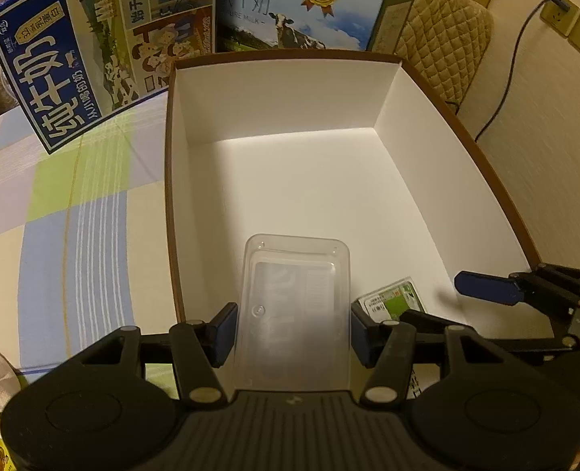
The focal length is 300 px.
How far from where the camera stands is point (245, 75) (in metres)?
0.259

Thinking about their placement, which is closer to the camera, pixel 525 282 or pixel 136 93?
pixel 525 282

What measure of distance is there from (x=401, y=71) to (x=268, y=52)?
152mm

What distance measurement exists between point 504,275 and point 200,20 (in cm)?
44.7

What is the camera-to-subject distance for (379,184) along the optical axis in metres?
0.332

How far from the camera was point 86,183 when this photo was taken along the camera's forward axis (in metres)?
0.288

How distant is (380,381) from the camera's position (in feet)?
0.215

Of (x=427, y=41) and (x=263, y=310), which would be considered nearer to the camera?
(x=263, y=310)

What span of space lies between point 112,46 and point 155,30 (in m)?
0.058

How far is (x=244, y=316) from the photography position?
5.12 inches

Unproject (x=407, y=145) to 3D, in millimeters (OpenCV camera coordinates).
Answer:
(135, -104, 316)

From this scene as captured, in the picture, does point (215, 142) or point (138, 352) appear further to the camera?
point (215, 142)

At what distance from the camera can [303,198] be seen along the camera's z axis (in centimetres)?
31.0

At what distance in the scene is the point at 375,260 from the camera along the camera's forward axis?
28.8 cm

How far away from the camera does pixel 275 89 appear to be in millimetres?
285

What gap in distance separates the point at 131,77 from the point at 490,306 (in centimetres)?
48.4

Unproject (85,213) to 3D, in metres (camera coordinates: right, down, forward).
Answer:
(-0.222, -0.024, 0.272)

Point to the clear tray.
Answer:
(295, 303)
